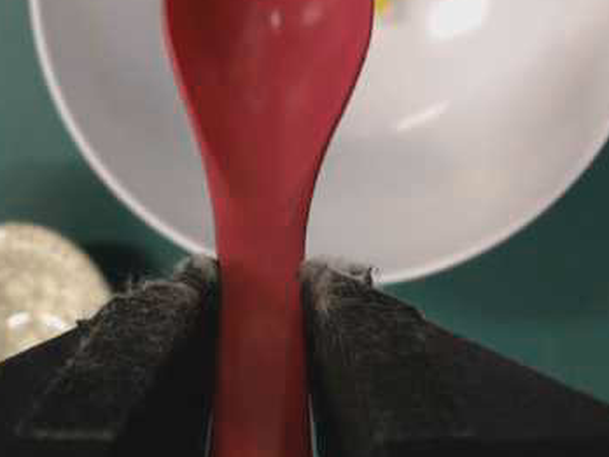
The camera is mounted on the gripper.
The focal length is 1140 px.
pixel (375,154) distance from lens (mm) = 329
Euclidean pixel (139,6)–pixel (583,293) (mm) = 156
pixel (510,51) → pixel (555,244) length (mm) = 61
